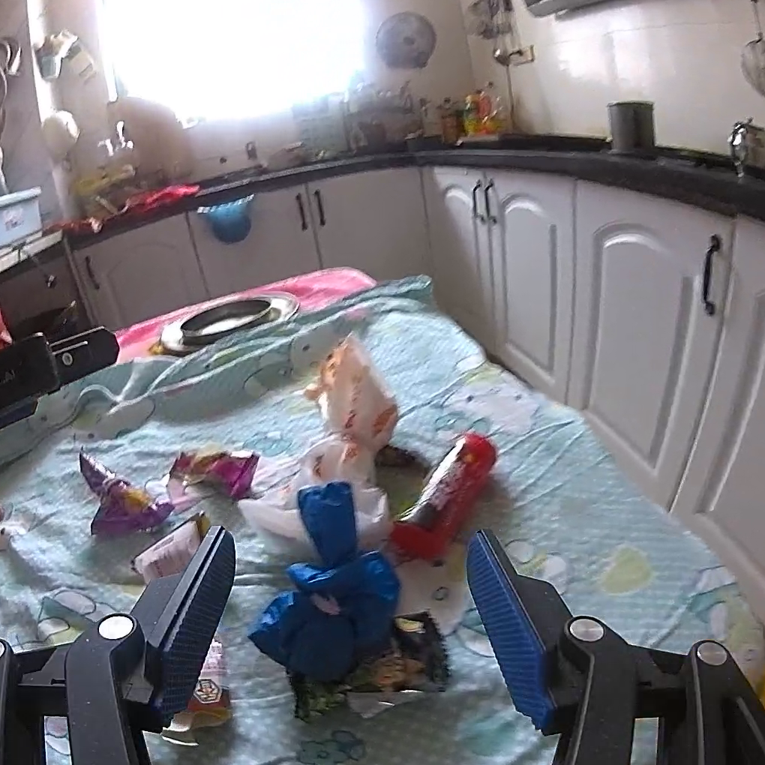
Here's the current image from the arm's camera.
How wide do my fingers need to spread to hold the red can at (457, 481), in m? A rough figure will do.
I'd estimate 0.03 metres.
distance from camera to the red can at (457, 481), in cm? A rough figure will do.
It's about 27 centimetres away.
